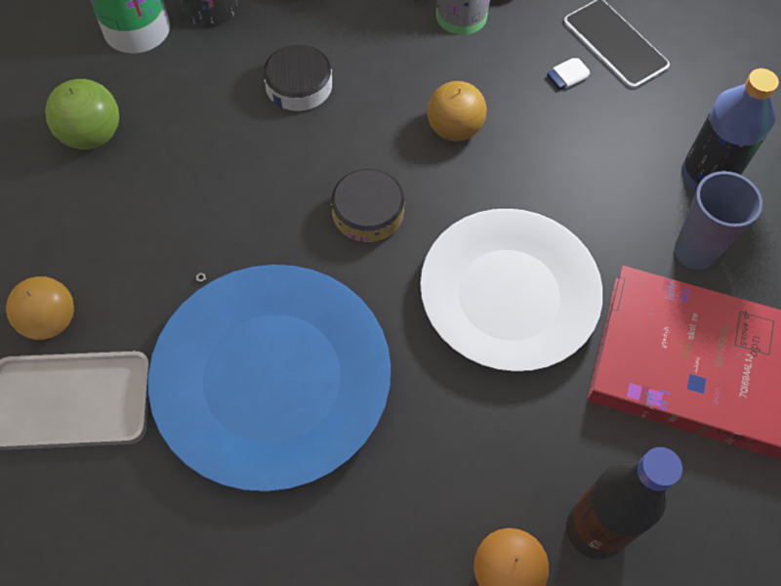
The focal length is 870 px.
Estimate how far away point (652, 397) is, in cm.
91.0
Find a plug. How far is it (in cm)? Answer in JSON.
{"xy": [568, 73], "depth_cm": 112.8}
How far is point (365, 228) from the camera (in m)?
1.00
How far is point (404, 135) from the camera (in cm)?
109.6
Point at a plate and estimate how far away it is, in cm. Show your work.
Position in the image: (512, 289)
Edge pixels: (422, 290), (601, 290)
Apparent size = 601 - 422 = 179 px
Physical size ≈ 20.1 cm
Depth = focal length * physical size / apparent size = 870 * 20.1 / 179 = 97.7 cm
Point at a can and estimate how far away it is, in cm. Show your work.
Position in the image: (298, 77)
Edge pixels: (265, 78), (331, 78)
Apparent size = 331 - 265 = 66 px
Physical size ≈ 8.3 cm
Depth = focal length * physical size / apparent size = 870 * 8.3 / 66 = 109.4 cm
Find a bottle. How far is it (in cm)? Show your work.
Position in the image: (732, 129)
Edge pixels: (707, 115), (758, 147)
Apparent size = sqrt((758 - 707)^2 + (147 - 115)^2) = 60 px
Physical size ≈ 6.5 cm
Depth = focal length * physical size / apparent size = 870 * 6.5 / 60 = 94.2 cm
